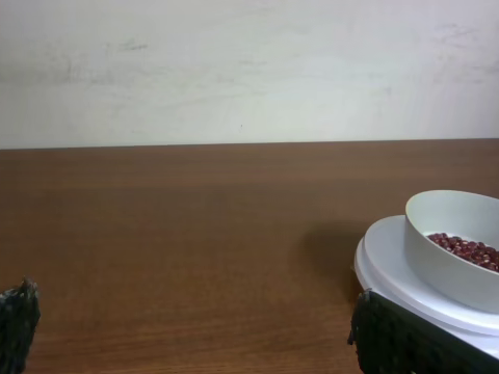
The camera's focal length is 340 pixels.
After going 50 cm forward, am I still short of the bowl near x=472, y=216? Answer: No
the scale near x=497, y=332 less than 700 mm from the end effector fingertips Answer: Yes
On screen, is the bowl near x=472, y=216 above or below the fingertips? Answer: Above
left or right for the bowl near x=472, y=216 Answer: Right
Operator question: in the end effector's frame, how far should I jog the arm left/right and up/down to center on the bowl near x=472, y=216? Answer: Right by 25.8 cm, then down by 9.2 cm
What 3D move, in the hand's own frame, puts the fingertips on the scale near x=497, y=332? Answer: Right by 22.0 cm, then down by 13.4 cm, then forward by 10.5 cm
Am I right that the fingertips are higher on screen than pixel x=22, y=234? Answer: No
